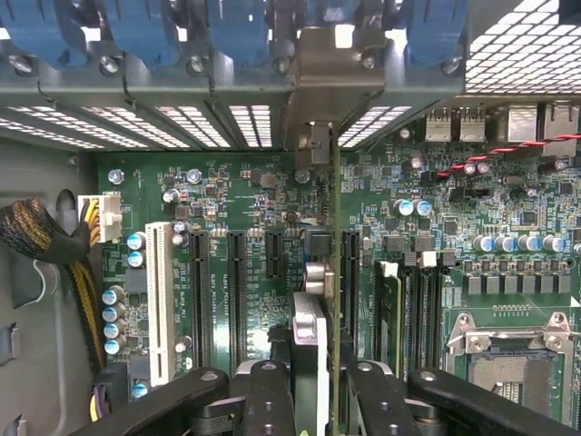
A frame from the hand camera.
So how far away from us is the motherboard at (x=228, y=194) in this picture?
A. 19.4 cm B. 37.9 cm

A.

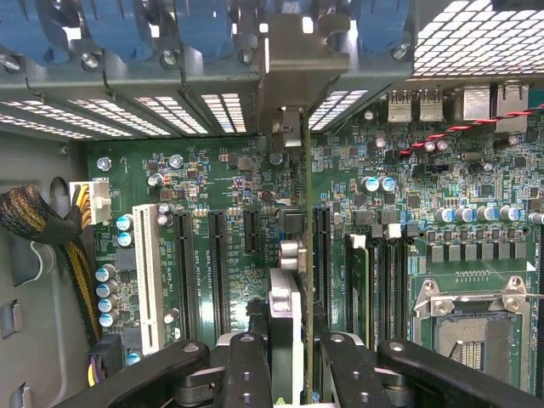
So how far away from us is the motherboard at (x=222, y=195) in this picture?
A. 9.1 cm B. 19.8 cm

B.

